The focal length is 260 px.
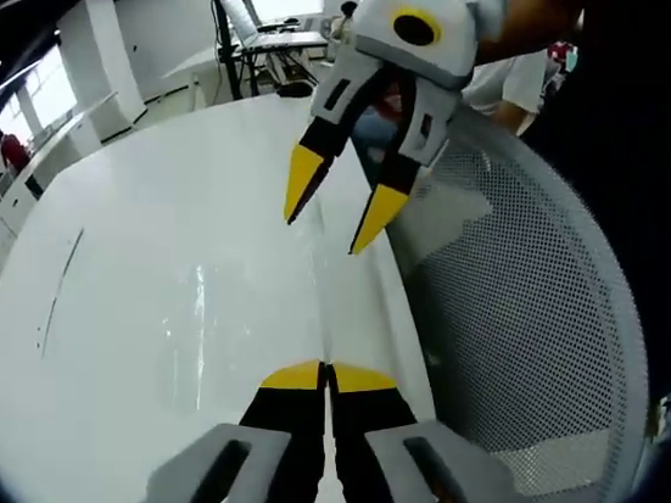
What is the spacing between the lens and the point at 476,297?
216 mm

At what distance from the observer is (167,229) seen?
330mm

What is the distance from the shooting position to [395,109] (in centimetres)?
17.8

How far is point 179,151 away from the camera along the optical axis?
47.0 cm

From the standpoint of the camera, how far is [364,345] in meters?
0.232

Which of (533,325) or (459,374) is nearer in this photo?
(533,325)

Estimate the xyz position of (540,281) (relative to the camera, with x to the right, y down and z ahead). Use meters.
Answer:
(0.167, 0.026, 0.161)

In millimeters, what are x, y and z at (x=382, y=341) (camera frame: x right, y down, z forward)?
(46, 86, 233)

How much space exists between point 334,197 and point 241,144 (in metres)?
0.254

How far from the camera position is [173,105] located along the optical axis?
291.2cm

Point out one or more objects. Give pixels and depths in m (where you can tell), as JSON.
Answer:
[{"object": "grey mesh chair", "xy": [525, 314]}, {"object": "white desk", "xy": [110, 241], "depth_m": 0.322}, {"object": "clear plastic zip bag", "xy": [245, 305]}]

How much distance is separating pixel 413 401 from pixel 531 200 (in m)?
0.204

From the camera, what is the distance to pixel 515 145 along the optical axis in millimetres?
178

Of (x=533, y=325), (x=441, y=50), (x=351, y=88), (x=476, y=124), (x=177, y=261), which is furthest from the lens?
(x=177, y=261)

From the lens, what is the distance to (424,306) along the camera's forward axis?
274 mm

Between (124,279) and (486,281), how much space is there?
1.465 feet

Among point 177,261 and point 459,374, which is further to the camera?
point 177,261

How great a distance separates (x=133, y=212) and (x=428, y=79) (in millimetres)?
490
